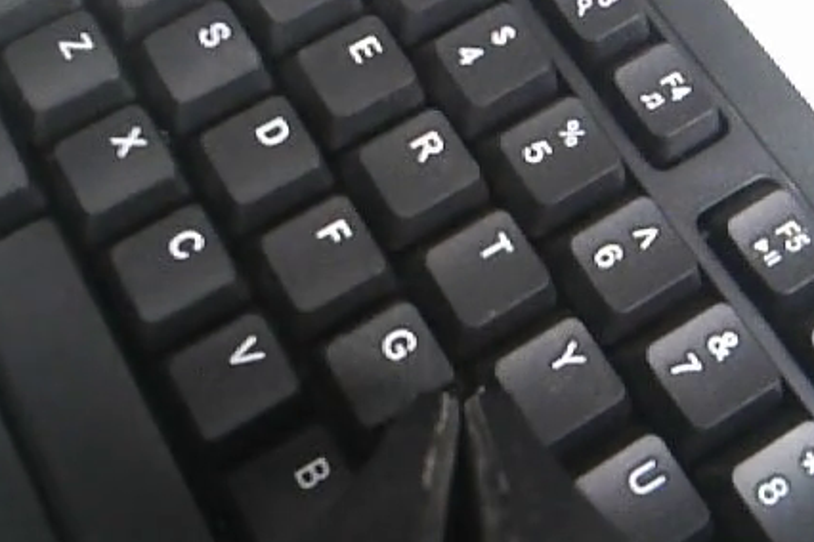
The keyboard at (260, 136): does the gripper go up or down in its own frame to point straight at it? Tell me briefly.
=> Shift up.
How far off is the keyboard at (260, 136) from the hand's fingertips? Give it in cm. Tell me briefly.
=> approx 6.1 centimeters
